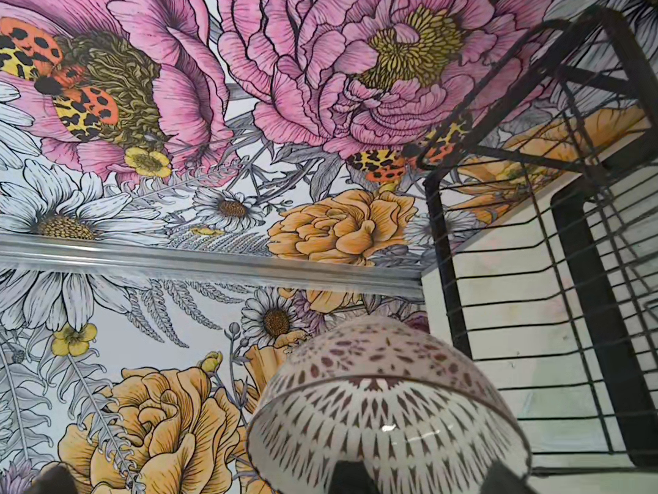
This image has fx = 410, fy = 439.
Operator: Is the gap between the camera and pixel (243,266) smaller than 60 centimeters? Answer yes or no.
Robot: No.
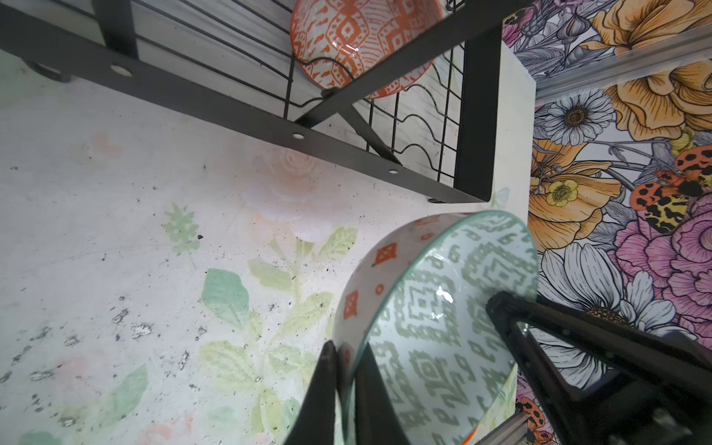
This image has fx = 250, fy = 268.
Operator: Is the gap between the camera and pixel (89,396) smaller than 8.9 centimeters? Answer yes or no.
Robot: No.
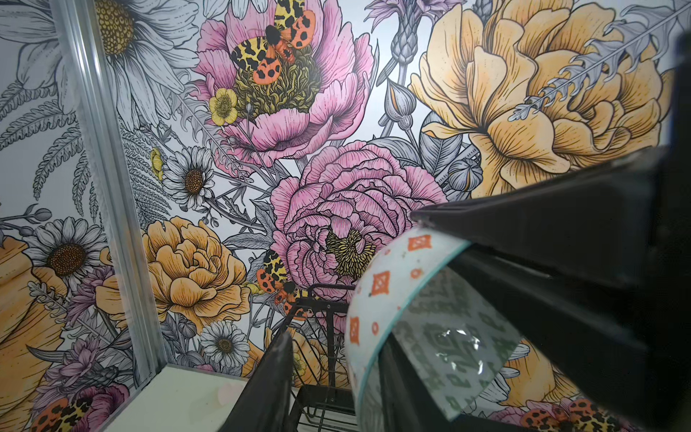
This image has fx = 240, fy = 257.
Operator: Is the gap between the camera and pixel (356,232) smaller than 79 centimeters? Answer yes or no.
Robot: Yes.
